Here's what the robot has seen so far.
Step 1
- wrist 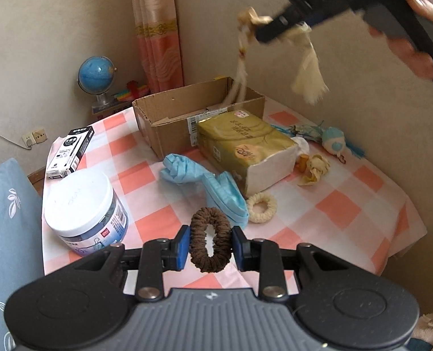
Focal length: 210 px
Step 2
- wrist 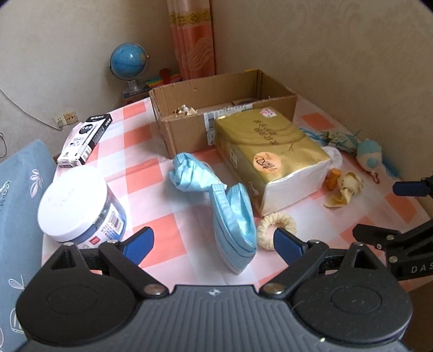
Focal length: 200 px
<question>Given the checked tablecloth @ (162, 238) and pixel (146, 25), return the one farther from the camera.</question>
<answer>pixel (146, 25)</answer>
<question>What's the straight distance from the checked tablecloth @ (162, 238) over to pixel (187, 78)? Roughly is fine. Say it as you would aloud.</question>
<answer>eighty-three centimetres</answer>
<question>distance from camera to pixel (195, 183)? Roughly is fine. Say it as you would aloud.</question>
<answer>twenty-one centimetres</answer>
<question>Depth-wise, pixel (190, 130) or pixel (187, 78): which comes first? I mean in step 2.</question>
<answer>pixel (190, 130)</answer>
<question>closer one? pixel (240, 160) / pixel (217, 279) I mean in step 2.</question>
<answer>pixel (217, 279)</answer>
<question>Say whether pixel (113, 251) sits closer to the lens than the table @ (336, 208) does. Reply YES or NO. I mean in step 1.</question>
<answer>YES</answer>
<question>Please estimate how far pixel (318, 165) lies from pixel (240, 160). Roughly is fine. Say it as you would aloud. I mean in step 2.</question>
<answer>nine centimetres</answer>
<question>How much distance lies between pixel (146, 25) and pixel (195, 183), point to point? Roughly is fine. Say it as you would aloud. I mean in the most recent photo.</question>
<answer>one hundred seventeen centimetres</answer>
